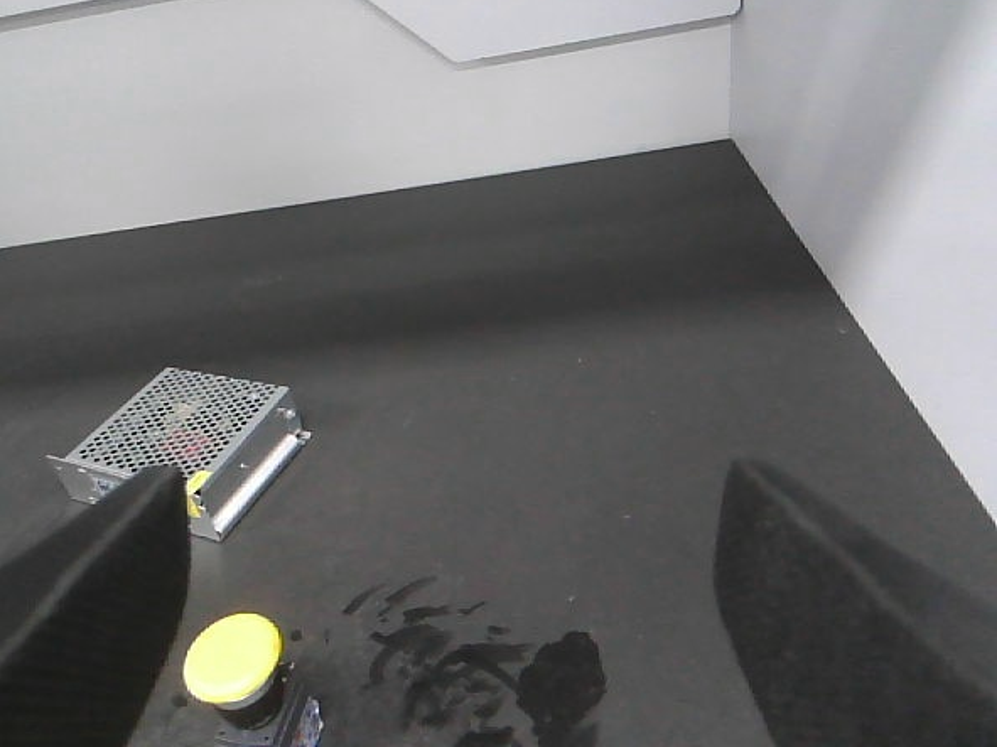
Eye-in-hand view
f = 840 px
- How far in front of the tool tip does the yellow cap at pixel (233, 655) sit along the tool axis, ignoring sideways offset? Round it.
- About 6 in.
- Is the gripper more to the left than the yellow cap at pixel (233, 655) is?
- Nope.
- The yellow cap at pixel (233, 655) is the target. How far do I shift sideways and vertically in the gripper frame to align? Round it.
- Left: 3 in, down: 7 in.
